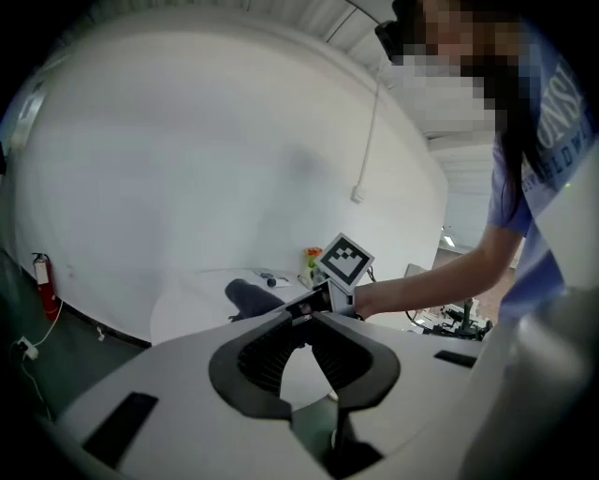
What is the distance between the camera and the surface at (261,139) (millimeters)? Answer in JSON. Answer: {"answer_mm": 594}
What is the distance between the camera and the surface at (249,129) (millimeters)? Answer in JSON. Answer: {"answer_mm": 561}
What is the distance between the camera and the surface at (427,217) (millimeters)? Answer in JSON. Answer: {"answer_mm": 1354}
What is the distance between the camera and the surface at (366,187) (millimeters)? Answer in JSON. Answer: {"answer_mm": 891}
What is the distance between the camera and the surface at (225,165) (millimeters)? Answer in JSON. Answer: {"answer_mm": 562}
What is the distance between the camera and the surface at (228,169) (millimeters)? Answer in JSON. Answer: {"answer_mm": 571}
